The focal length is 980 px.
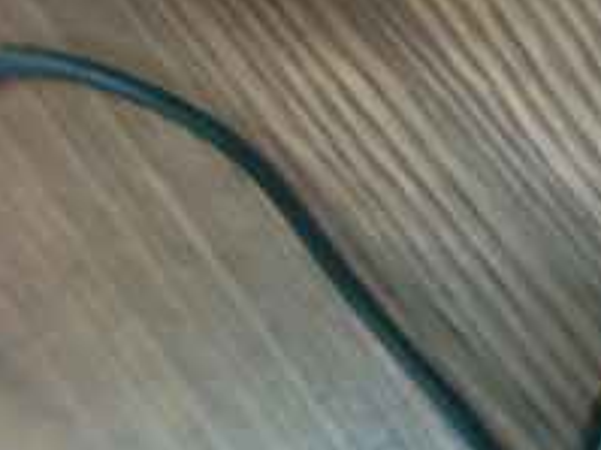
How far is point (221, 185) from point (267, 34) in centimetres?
2.7

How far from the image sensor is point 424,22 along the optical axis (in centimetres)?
16.7

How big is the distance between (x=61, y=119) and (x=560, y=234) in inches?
3.52

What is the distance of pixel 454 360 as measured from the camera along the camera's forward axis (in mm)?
155

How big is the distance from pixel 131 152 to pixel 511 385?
0.08 m

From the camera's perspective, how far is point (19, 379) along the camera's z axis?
17.9 cm

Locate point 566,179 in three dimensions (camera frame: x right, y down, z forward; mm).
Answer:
(43, -8, 155)

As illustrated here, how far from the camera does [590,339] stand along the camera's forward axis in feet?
0.49

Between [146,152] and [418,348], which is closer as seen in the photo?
[418,348]

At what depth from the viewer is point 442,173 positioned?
16.1 centimetres

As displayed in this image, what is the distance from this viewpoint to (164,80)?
0.590 ft

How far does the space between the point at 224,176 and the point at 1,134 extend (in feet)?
0.14

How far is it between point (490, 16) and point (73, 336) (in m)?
0.09

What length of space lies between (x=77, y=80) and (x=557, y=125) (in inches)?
3.32

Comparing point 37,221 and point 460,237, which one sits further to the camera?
point 37,221

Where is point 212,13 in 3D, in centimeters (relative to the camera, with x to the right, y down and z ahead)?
(-1.4, -3.6, 17.9)

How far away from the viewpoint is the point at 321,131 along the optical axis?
16.9 centimetres

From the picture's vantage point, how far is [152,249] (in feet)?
0.57

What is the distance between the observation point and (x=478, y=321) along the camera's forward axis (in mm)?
155

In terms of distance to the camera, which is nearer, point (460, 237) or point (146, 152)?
point (460, 237)

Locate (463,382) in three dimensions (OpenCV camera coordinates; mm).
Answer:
(26, 25, 154)
